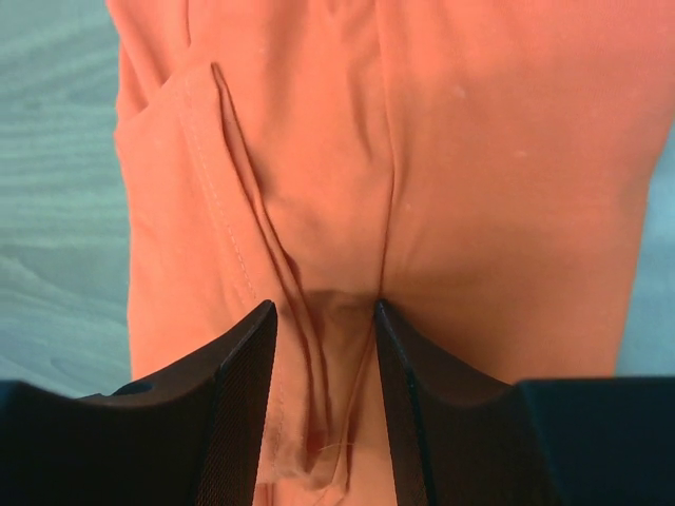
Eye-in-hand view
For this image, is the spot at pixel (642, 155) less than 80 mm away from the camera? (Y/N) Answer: N
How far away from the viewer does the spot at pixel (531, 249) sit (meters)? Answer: 0.119 m
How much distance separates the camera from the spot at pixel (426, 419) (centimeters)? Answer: 6.4 cm
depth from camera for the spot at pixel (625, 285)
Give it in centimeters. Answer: 11.4 cm
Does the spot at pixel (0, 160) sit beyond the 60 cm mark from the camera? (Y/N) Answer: N
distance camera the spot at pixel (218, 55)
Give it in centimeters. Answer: 15.6 cm
